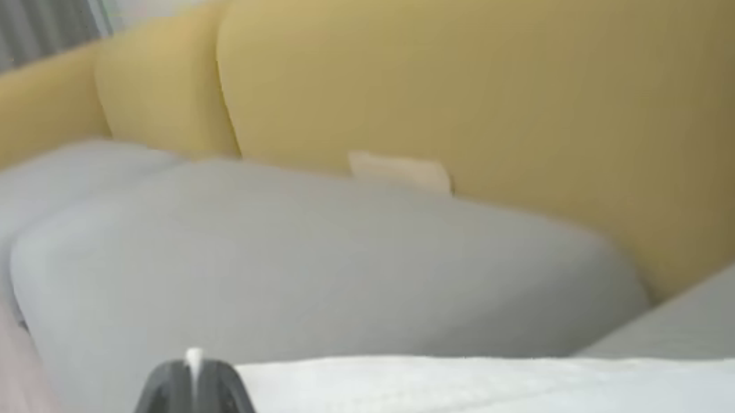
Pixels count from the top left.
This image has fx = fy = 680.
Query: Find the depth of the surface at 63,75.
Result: 252.0cm
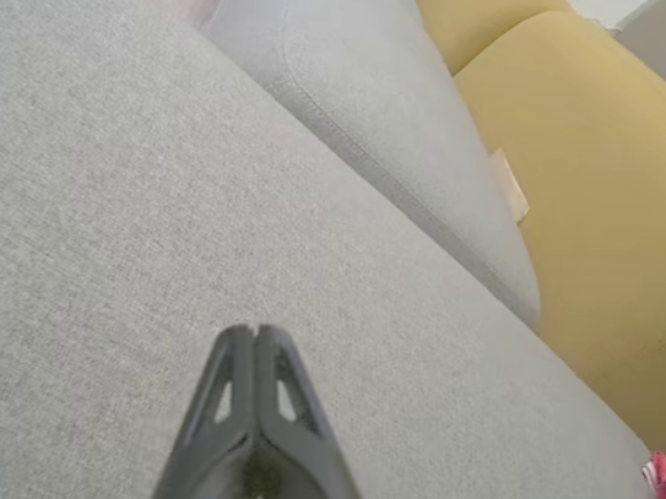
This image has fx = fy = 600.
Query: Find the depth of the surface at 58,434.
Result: 16.2cm
